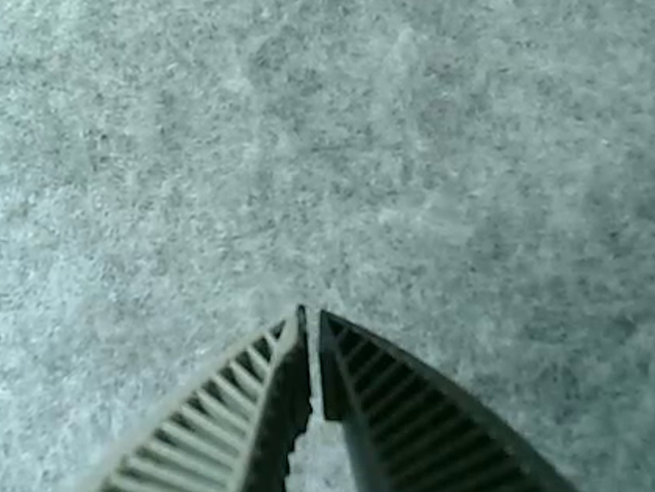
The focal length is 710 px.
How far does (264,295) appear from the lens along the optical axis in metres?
0.158

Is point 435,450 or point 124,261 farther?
point 124,261

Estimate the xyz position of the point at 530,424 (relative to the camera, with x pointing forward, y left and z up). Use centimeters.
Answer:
(14.0, -4.0, -3.5)

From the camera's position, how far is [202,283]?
16.3 cm

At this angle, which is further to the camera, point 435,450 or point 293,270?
point 293,270

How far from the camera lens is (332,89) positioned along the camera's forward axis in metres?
0.157

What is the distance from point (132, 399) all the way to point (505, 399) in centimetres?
8.4

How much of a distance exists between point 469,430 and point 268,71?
0.325 ft

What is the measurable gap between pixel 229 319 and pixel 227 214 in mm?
24

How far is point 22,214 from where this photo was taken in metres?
0.177

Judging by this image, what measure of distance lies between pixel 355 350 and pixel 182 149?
2.97 inches

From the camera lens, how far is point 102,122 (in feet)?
0.565

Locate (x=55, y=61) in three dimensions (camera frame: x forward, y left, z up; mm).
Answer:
(175, 66, 45)

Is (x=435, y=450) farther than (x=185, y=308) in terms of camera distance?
No

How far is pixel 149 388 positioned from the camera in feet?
0.540

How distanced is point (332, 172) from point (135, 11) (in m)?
0.064

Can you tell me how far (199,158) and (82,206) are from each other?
0.032 metres

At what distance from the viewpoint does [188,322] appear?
0.163 meters

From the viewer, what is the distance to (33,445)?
17.2 cm

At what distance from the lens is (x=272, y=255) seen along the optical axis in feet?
0.519

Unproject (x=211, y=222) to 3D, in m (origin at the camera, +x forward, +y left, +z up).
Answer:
(0.163, 0.026, 0.005)
